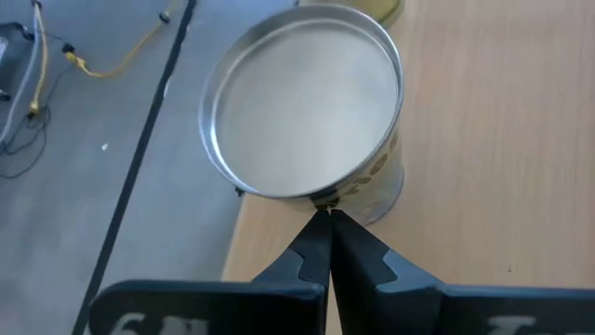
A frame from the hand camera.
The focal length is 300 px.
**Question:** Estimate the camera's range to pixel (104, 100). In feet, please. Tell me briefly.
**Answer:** Its depth is about 6.0 ft.

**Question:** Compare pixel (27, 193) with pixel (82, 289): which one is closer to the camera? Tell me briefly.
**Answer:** Pixel (82, 289) sits closer.

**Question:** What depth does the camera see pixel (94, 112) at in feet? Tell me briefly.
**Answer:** That's 6.0 ft.

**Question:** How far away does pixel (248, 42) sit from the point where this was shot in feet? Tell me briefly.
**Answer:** 0.4 ft or so.

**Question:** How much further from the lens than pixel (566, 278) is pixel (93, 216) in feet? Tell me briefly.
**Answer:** Looks like 4.8 ft.

